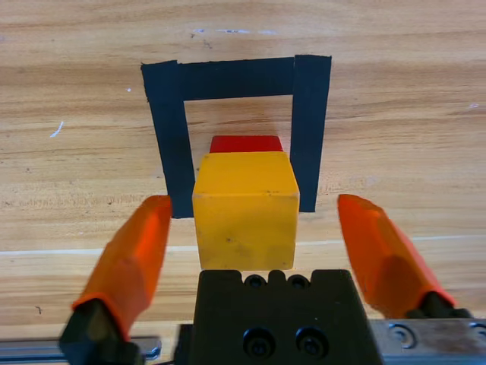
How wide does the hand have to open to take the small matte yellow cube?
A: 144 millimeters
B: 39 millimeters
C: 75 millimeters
B
